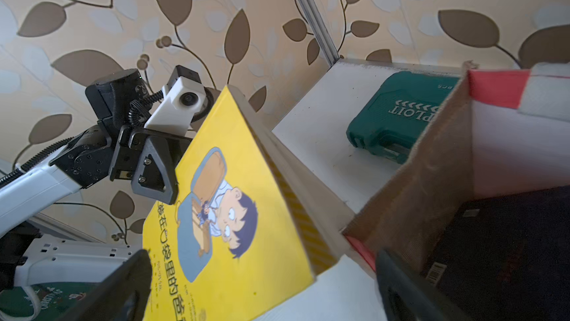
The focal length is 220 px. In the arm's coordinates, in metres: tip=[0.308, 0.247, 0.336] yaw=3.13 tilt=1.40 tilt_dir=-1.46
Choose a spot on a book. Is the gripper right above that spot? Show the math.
Book: at (241, 244)
Going straight down, the gripper lands at: (296, 289)
Gap right in the picture ≈ -0.035 m
Gap up in the picture ≈ 0.030 m
Picture right, in the arm's axes = (cos(yaw), sin(yaw)) = (cos(3.13), sin(3.13)) = (-1.000, 0.012)
Picture up, in the arm's axes = (-sin(yaw), cos(yaw)) = (-0.012, -1.000)
Move = gap right × picture right + gap up × picture up = -0.035 × (-1.000, 0.012) + 0.030 × (-0.012, -1.000) = (0.035, -0.030) m
Goal = tip + move = (0.308, 0.247) + (0.035, -0.030) = (0.343, 0.217) m
Length of the move = √(0.035² + (-0.030)²) = 0.046 m
Lined up (within 0.02 m)? 0.046 ≥ 0.02, so no
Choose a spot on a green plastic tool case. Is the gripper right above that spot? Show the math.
Green plastic tool case: at (386, 128)
Going straight down, the gripper lands at: (296, 289)
Gap right in the picture ≈ 0.110 m
Gap up in the picture ≈ 0.307 m
Picture right, in the arm's axes = (cos(yaw), sin(yaw)) = (cos(3.13), sin(3.13)) = (-1.000, 0.012)
Picture up, in the arm's axes = (-sin(yaw), cos(yaw)) = (-0.012, -1.000)
Move = gap right × picture right + gap up × picture up = 0.110 × (-1.000, 0.012) + 0.307 × (-0.012, -1.000) = (-0.114, -0.306) m
Goal = tip + move = (0.308, 0.247) + (-0.114, -0.306) = (0.194, -0.059) m
Length of the move = √((-0.114)² + (-0.306)²) = 0.327 m
Lined up (within 0.02 m)? 0.327 ≥ 0.02, so no
